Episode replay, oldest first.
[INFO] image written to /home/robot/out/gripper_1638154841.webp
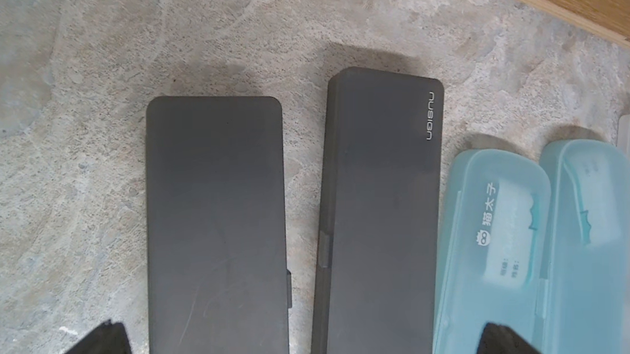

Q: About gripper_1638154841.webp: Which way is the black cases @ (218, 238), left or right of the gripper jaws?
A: The black cases @ (218, 238) lie to the gripper's left.
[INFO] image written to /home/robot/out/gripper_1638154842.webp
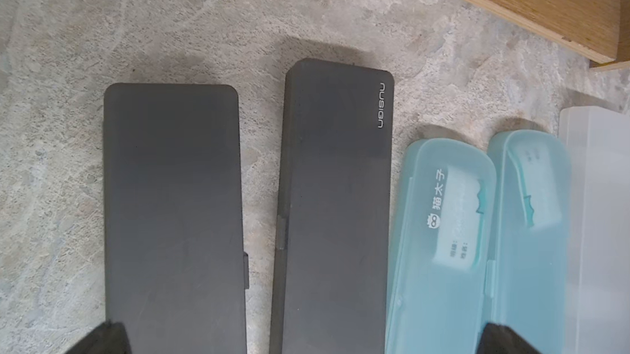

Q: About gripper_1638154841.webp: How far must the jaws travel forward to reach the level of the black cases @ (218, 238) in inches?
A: Measured along the approach axis, the fingertips are short of the black cases @ (218, 238) by 3.2 inches.
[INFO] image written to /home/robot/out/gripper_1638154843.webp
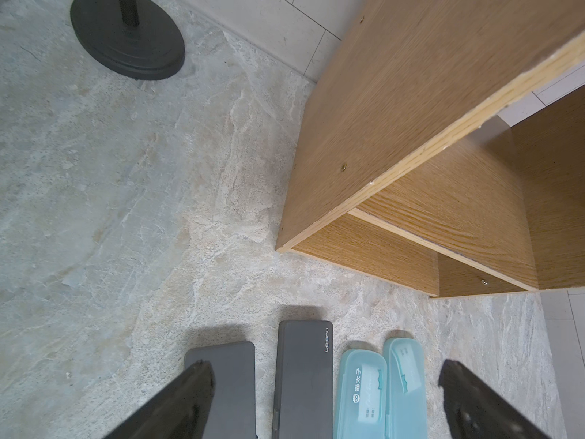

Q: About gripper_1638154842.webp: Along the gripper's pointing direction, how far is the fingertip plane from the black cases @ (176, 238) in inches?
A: Ignoring sideways offset, the black cases @ (176, 238) are ahead of the fingertips along the gripper's pointing direction by 3.4 inches.
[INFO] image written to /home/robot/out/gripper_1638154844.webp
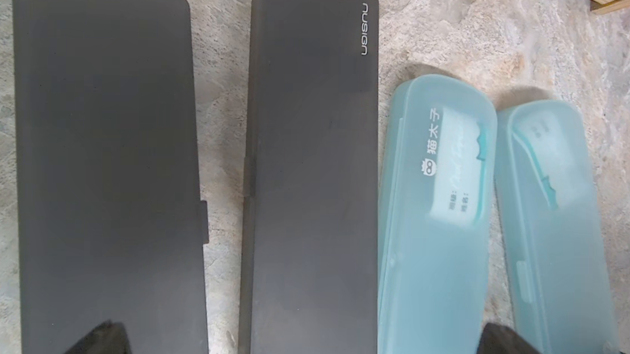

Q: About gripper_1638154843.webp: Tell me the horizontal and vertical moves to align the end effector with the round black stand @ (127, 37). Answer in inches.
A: The horizontal and vertical correction to target the round black stand @ (127, 37) is 9.4 inches left and 5.8 inches up.
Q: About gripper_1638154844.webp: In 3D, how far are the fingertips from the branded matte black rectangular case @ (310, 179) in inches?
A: The branded matte black rectangular case @ (310, 179) is located 3.8 inches from the end effector's fingertips.
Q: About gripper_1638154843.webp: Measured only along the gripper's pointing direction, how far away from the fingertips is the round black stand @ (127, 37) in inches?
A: For the fingertips to be even with the round black stand @ (127, 37), the arm must advance 11.6 inches.
